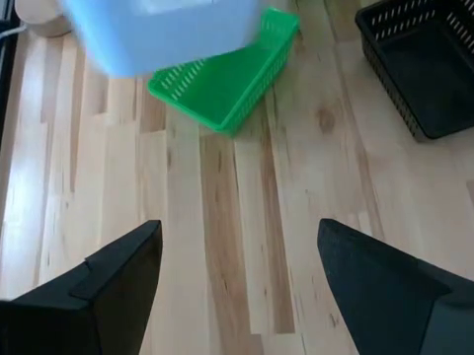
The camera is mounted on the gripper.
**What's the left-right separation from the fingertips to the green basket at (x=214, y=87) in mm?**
Left 12 mm.

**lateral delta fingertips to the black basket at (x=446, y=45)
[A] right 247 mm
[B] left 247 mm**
[A] right 247 mm

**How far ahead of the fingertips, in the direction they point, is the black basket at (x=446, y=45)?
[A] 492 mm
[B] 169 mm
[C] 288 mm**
[C] 288 mm

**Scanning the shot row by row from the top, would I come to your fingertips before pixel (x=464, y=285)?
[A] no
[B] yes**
[B] yes

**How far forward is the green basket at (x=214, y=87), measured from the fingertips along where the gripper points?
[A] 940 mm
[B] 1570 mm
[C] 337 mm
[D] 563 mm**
[C] 337 mm

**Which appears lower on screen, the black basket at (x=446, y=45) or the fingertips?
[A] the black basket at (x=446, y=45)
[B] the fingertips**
[B] the fingertips

